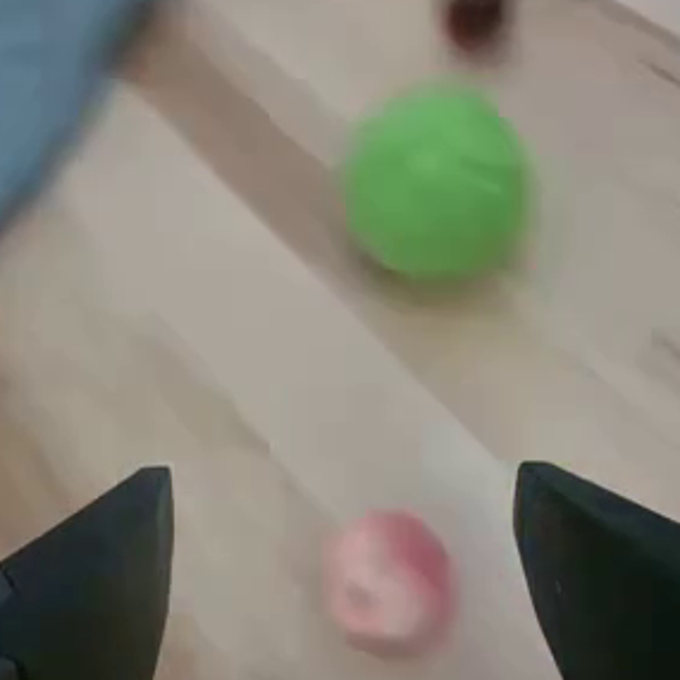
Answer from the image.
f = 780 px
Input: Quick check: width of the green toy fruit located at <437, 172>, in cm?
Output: 4.8 cm
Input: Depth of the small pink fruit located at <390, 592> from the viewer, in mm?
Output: 174 mm
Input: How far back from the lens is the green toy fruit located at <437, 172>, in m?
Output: 0.193 m
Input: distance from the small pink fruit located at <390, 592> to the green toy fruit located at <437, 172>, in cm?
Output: 10.2 cm
